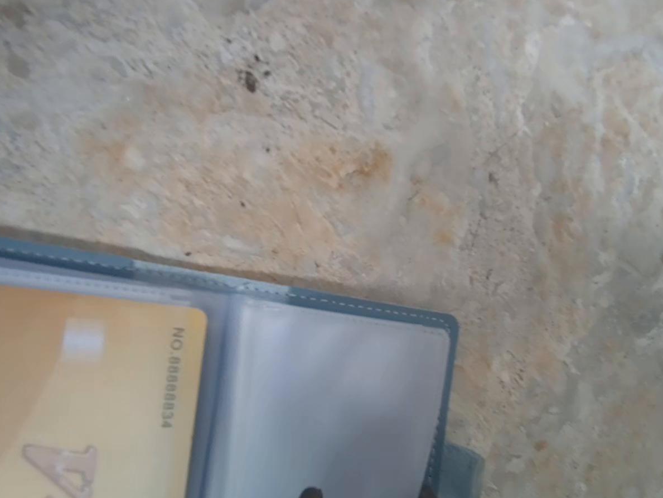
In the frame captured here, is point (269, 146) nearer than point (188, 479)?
No

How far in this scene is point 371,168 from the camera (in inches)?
5.14

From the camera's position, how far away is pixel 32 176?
0.112 meters

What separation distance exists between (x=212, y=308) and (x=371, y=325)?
0.048m

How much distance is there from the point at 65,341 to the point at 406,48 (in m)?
0.132

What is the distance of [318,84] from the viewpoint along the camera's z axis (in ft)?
0.427

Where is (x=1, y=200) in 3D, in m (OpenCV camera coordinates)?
(-0.087, -0.011, 0.110)

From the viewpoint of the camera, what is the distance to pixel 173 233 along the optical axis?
11.6cm

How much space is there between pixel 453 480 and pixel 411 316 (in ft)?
0.186

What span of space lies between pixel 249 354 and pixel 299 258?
0.032 m

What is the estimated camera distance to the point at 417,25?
0.457ft

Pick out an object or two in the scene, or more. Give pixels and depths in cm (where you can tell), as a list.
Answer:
- gold credit card (76, 426): 9.5 cm
- raised empty clear sleeve (337, 397)

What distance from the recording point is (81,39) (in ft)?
0.387

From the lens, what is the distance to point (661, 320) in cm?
14.9

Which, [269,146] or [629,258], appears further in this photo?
[629,258]

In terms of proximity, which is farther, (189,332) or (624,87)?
(624,87)

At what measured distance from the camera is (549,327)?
0.138 metres

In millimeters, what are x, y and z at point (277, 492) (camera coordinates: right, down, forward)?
(-15, 65, 102)
